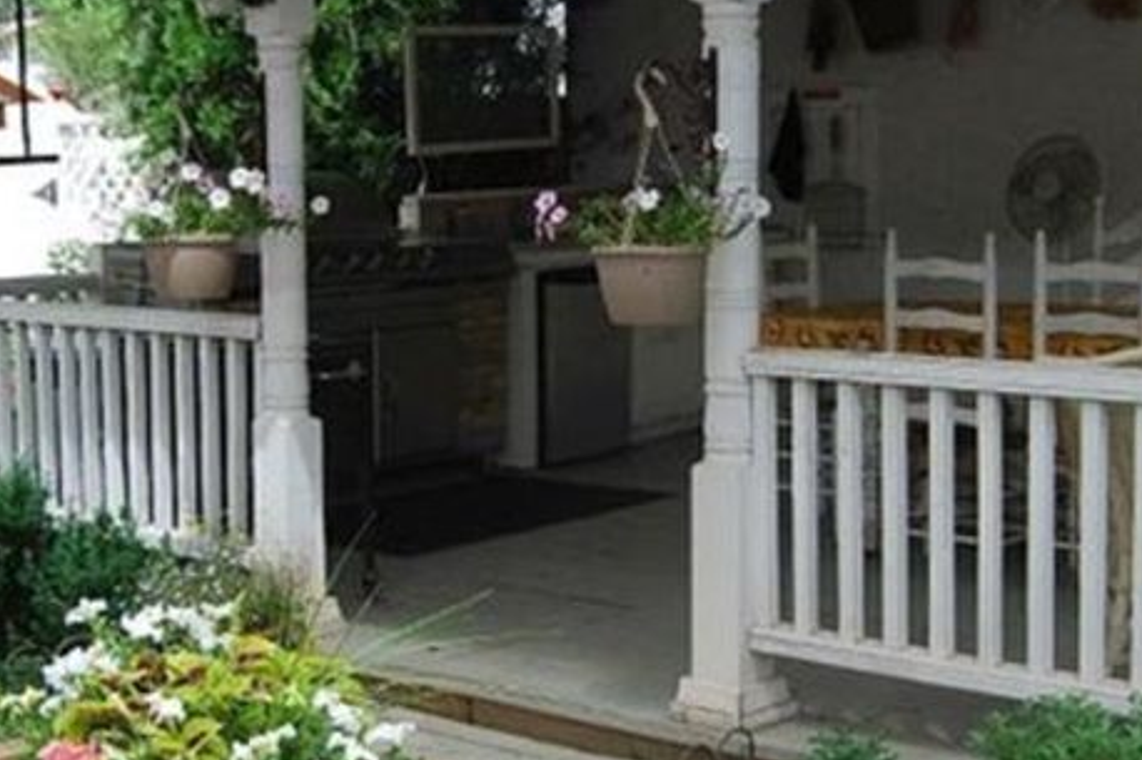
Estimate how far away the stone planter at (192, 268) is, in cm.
680.9
